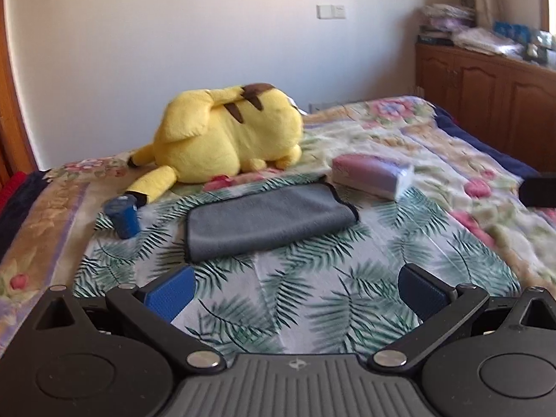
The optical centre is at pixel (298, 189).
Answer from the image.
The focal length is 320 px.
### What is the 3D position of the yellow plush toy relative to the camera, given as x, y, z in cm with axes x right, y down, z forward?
(-21.6, -14.4, 72.7)

